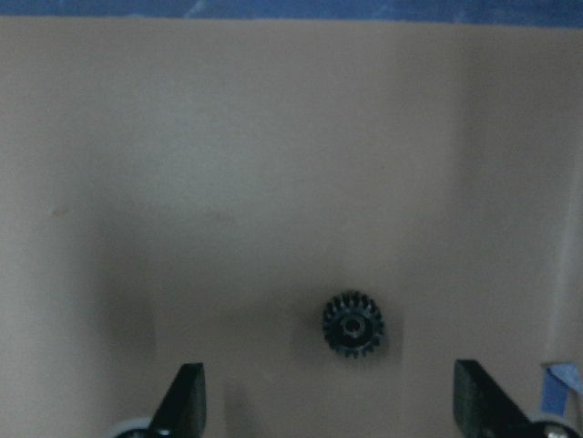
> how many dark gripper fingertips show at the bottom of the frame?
Two gripper fingertips are visible.
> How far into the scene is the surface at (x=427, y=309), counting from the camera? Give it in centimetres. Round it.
16
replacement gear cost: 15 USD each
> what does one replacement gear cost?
One replacement gear costs 15 USD.
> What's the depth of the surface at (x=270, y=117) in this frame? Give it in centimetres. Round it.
15
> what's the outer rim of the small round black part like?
toothed all the way round
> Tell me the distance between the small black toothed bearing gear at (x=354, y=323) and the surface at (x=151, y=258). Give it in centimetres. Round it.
8
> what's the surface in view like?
It's a plain, dull greyish-beige surface with a blue strip along its far edge.
